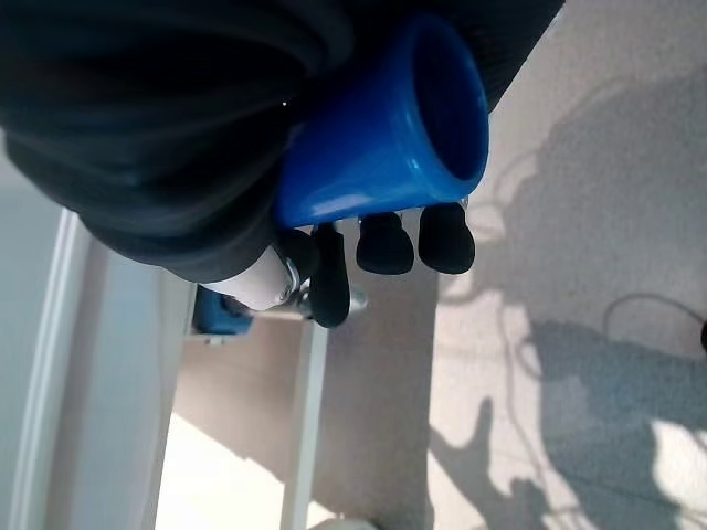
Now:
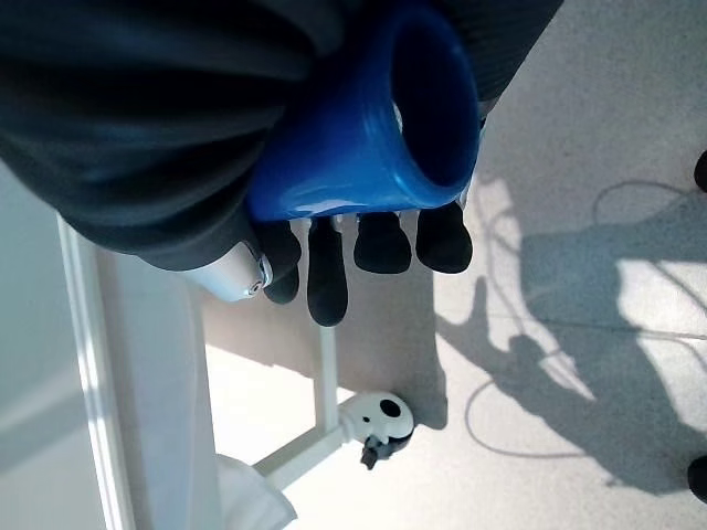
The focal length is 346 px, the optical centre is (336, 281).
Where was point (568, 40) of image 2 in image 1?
[574, 193]
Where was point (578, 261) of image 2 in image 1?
[583, 406]
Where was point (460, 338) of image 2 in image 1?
[454, 464]
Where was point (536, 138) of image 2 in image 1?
[541, 275]
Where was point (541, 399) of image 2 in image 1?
out of view
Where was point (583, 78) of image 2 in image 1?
[588, 229]
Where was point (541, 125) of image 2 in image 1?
[547, 264]
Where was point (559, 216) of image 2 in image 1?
[564, 355]
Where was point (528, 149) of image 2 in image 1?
[533, 284]
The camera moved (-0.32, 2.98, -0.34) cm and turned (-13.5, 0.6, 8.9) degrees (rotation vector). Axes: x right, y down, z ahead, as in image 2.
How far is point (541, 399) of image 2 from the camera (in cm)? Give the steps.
Same point in image 1: out of view, so can't triangulate
Depth by eye ~ 53.7 cm
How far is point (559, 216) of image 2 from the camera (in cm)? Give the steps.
Same point in image 1: (564, 355)
Lens distortion: small
Corrected for the turn = (564, 355) rotated by (13.5, -0.6, -8.9) degrees = (559, 237)
Parallax in y = 237 - 216 = 21 px
Pixels from centre = 237 - 281 = -44 px
Depth = (focal length * move down - pixels from centre * move ahead) / parallax = (346 * 2.98 - (-44) * (-0.34)) / 21 = (1031.08 - 14.96) / 21 = 1016.12 / 21 = 48.4 cm
